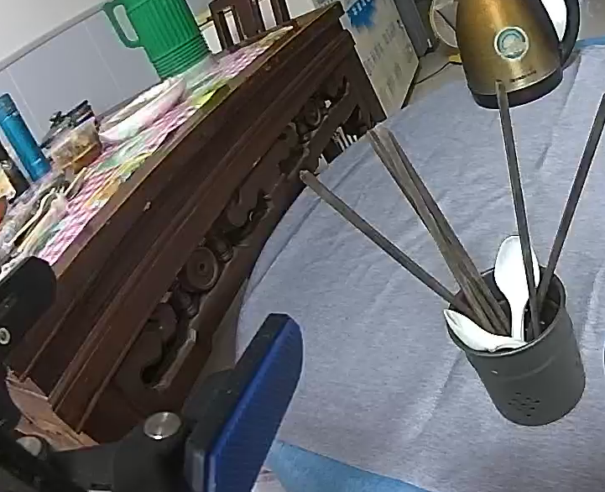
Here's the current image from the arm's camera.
distance from camera to the point at (409,355)? Roughly is fine. Say it as you would aloud.
=> four hundred seventy-seven millimetres
The point at (75,112) or the point at (504,26): which one is farther away from the camera?
=> the point at (75,112)
Tell me the distance between the camera and the point at (453,146). Roughly is fine. Say it as you would aloud.
=> seven hundred thirty-four millimetres
